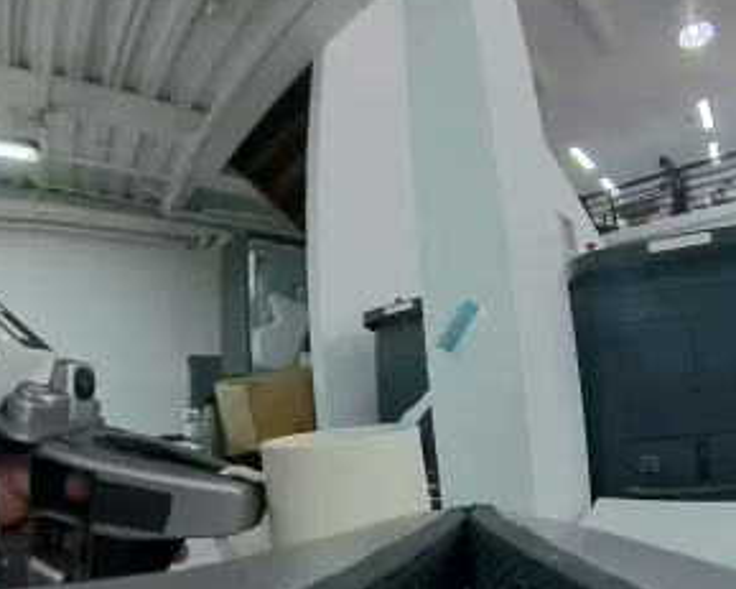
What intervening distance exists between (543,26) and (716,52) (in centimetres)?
247.9

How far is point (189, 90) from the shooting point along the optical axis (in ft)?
7.464

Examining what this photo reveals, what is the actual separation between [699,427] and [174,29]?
8.628 ft

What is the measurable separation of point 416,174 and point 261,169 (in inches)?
93.52

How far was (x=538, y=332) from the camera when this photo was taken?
23.99 inches

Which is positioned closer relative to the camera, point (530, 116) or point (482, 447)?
point (482, 447)

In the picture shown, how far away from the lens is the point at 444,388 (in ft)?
2.228

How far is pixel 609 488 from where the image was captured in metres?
0.653

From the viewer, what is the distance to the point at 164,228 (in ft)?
11.190

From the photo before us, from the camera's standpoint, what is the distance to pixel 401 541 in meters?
0.083

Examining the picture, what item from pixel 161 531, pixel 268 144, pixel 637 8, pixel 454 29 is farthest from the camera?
pixel 637 8

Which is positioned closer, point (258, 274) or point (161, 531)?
point (161, 531)

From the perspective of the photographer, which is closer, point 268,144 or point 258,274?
point 258,274

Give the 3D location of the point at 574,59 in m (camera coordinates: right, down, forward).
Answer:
(2.553, -3.213, 4.187)

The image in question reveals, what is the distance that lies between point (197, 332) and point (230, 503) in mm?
3821

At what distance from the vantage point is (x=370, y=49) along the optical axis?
185.1 centimetres

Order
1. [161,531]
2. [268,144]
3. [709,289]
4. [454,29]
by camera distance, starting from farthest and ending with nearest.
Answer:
[268,144], [454,29], [709,289], [161,531]

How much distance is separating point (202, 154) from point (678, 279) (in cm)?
285.9

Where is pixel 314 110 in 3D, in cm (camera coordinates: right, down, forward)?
(-26.3, -81.4, 168.7)

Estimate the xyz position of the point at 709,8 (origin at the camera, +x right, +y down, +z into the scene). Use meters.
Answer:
(3.863, -3.693, 2.891)

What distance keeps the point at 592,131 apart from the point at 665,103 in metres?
1.162

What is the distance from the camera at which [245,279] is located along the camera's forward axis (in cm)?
225.7

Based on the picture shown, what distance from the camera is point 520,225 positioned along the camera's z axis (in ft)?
2.087
